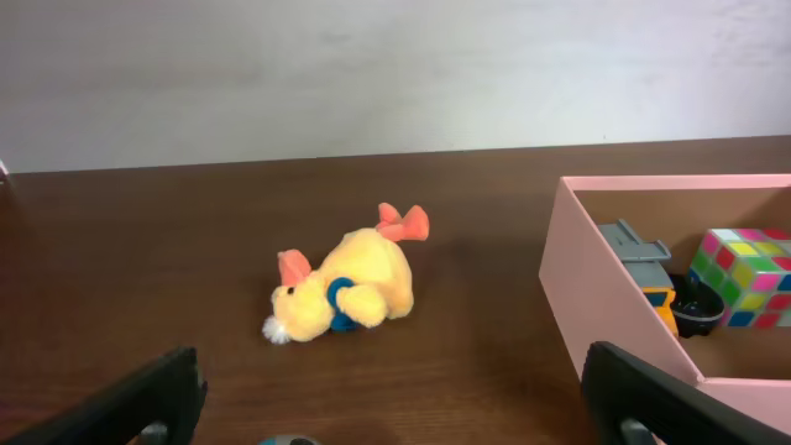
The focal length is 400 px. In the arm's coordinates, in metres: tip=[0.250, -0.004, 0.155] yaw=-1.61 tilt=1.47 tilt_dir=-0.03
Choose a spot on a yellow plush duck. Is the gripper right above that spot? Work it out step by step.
Yellow plush duck: pixel (336, 297)
Going straight down, the gripper lands: below the picture
Gap right in the picture ≈ -0.048 m
Gap up in the picture ≈ 0.159 m
Picture right, in the arm's axes = (cos(yaw), sin(yaw)) = (cos(-1.61), sin(-1.61)) = (-0.039, -0.999)
Picture up, in the arm's axes = (-sin(yaw), cos(yaw)) = (0.999, -0.039)
Move = gap right × picture right + gap up × picture up = -0.048 × (-0.039, -0.999) + 0.159 × (0.999, -0.039) = (0.161, 0.042) m
Goal = tip + move = (0.250, -0.004) + (0.161, 0.042) = (0.411, 0.038) m
Distance to move = √(0.161² + 0.042²) = 0.166 m
Lined up (within 0.02 m)? 0.166 ≥ 0.02, so no
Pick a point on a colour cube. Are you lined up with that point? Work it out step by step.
Colour cube: pixel (743, 257)
Going straight down, the gripper lands: below the picture
Gap right in the picture ≈ 0.253 m
Gap up in the picture ≈ 0.174 m
Picture right, in the arm's axes = (cos(yaw), sin(yaw)) = (cos(-1.61), sin(-1.61)) = (-0.039, -0.999)
Picture up, in the arm's axes = (-sin(yaw), cos(yaw)) = (0.999, -0.039)
Move = gap right × picture right + gap up × picture up = 0.253 × (-0.039, -0.999) + 0.174 × (0.999, -0.039) = (0.164, -0.260) m
Goal = tip + move = (0.250, -0.004) + (0.164, -0.260) = (0.414, -0.264) m
Distance to move = √(0.164² + (-0.260)²) = 0.307 m
Lined up (within 0.02 m)? 0.307 ≥ 0.02, so no
